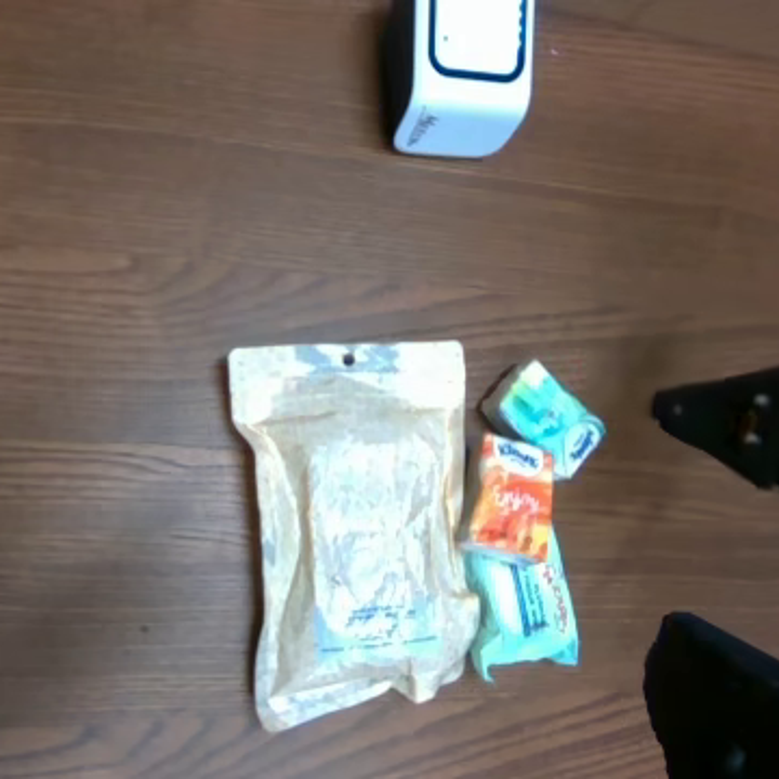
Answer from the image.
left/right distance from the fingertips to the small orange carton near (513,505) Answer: Looks like 0.126 m to the right.
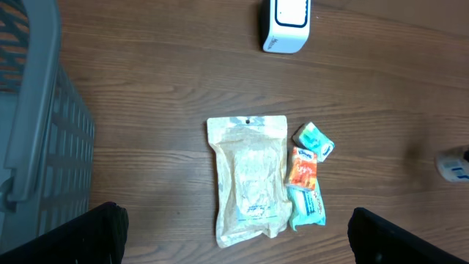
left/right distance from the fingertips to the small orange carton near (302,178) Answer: Looks like 0.122 m to the right.
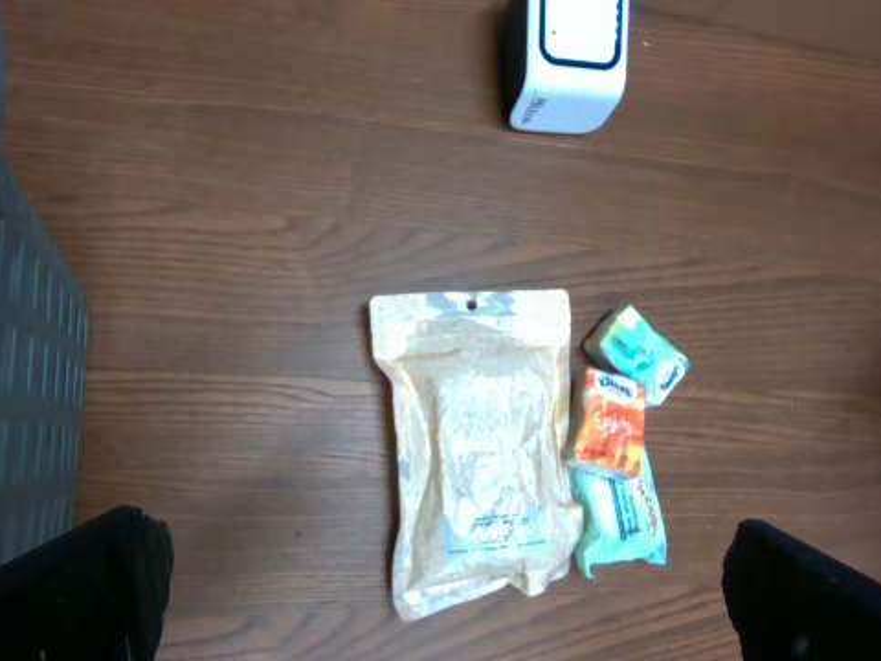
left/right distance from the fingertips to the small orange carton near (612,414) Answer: Looks like 0.128 m to the right.
